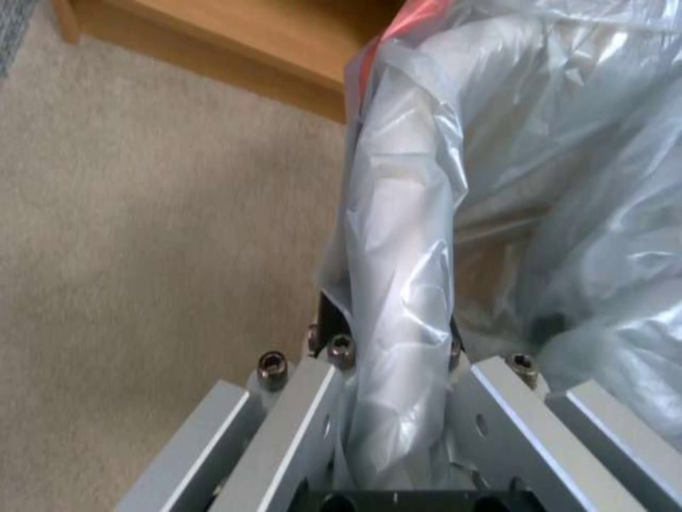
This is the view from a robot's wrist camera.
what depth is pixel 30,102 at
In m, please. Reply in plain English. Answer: Pixel 30,102 sits about 0.349 m away.
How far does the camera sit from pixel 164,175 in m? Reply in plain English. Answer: Somewhere near 0.381 m.
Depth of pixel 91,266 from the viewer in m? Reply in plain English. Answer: 0.331 m or so.
